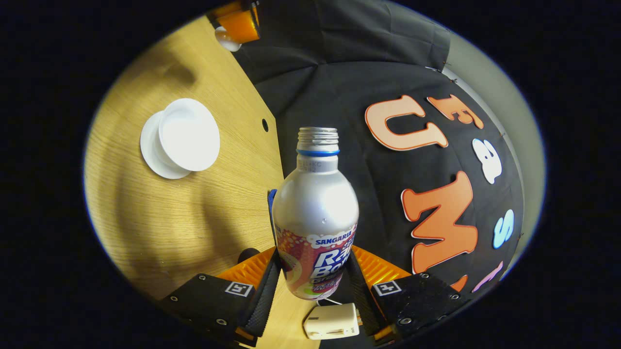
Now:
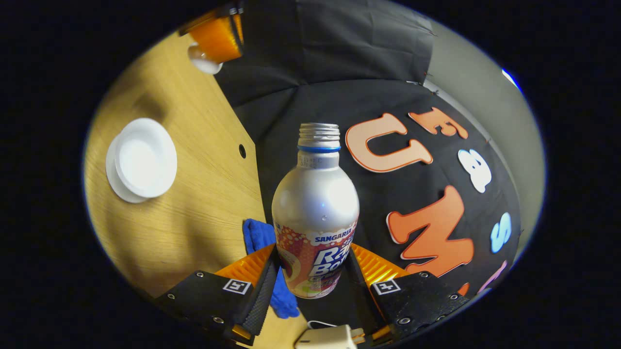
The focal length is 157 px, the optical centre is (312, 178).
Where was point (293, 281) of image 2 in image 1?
moved
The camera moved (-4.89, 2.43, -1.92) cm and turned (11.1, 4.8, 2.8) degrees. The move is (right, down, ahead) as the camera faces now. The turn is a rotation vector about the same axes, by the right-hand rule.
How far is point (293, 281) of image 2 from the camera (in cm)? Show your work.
Same point in image 1: it moved, so can't triangulate
Depth ≈ 10.7 cm
